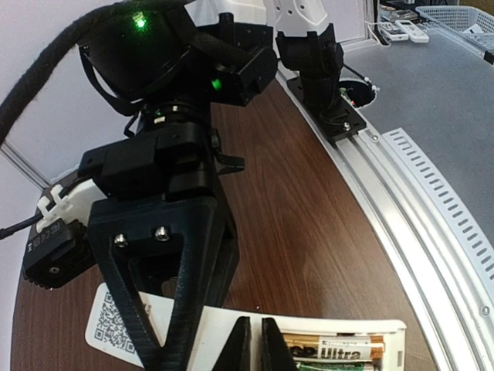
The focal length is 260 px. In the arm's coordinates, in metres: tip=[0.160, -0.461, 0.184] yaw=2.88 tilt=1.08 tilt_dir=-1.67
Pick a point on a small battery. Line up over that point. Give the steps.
Small battery: at (306, 347)
Going straight down, the gripper lands at: (307, 345)
Error right in the image ≈ 0.018 m
Error up in the image ≈ -0.008 m
Image right, in the arm's axes = (cos(yaw), sin(yaw)) = (cos(2.88), sin(2.88)) = (-0.966, 0.259)
Image up, in the arm's axes = (-sin(yaw), cos(yaw)) = (-0.259, -0.966)
Move = error right * image right + error up * image up = 0.018 * (-0.966, 0.259) + (-0.008) * (-0.259, -0.966) = (-0.015, 0.012) m
Goal = tip + move = (0.160, -0.461) + (-0.015, 0.012) = (0.145, -0.449) m
Distance to move = sqrt((-0.015)^2 + 0.012^2) = 0.019 m
Lined up before the move (within 0.02 m)? 0.019 < 0.02, so yes
